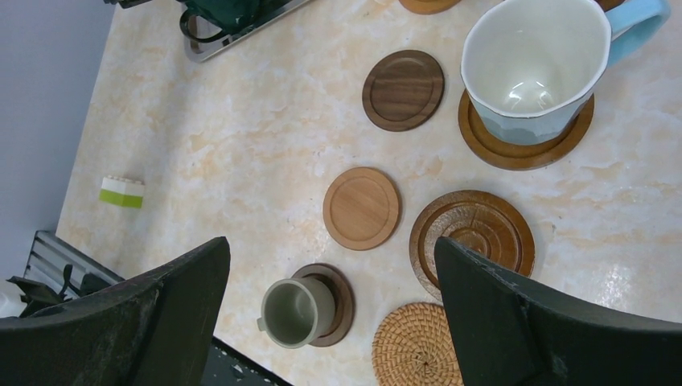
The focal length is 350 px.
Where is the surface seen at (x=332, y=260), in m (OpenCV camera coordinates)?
(-0.010, 0.073, 0.391)

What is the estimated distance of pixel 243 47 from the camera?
1.621 feet

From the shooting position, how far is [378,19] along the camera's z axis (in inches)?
15.74

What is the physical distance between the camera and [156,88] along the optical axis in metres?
0.574

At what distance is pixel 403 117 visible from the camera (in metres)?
0.367

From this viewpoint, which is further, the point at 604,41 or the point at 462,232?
the point at 462,232

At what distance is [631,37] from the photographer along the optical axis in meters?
0.229

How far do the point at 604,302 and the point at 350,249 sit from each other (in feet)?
0.746

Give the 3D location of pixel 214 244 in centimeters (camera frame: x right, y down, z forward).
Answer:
(-4.7, 1.8, 12.9)

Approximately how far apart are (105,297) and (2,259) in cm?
83.1

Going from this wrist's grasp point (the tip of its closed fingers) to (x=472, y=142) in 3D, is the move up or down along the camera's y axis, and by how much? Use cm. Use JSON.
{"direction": "up", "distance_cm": 7.0}

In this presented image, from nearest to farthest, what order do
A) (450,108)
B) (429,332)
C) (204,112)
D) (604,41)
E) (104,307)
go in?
1. (104,307)
2. (604,41)
3. (429,332)
4. (450,108)
5. (204,112)

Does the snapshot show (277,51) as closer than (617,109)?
No

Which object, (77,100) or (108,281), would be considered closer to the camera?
(108,281)

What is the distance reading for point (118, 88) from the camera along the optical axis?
624 mm

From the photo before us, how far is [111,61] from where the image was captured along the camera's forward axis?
2.115 feet

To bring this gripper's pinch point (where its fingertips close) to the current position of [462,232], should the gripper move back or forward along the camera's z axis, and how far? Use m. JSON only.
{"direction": "forward", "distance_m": 0.176}

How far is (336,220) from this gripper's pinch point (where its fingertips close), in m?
0.238

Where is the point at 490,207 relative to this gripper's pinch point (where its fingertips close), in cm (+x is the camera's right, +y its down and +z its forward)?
(14.0, -0.9, 16.6)

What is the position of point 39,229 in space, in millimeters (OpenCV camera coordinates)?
(-611, 69, 696)

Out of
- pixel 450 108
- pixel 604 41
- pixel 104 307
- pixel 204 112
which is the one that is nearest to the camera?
pixel 104 307

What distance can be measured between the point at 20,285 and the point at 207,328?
50.1cm

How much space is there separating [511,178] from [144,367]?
0.316m

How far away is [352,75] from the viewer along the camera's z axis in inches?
16.01

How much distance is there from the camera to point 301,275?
0.399m

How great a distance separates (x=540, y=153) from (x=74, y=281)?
740mm

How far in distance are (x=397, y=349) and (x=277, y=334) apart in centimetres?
12.0
